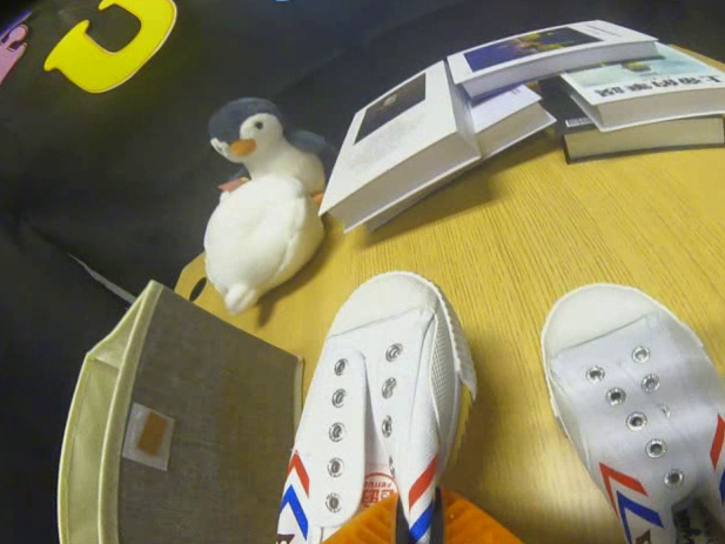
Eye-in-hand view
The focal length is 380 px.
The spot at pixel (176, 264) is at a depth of 95.1 cm.
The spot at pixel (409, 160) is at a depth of 31.9 cm.
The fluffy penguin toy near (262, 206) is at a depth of 43.0 cm.
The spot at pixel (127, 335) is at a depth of 29.8 cm.
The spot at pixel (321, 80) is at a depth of 61.8 cm.
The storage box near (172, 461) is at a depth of 19.2 cm.
